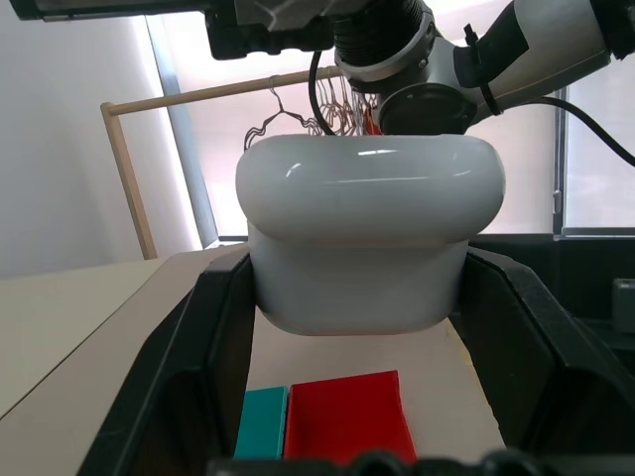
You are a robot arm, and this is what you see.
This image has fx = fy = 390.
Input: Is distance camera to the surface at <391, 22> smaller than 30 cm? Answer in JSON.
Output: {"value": true}
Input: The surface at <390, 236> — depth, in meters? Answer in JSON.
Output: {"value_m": 0.076}
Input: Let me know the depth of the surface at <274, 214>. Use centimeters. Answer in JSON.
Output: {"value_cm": 7.4}
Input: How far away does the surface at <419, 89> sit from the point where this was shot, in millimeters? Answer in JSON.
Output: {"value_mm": 277}
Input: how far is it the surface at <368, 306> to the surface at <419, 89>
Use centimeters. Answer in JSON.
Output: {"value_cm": 23.2}
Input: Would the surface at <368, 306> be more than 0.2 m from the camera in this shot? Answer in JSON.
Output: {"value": false}
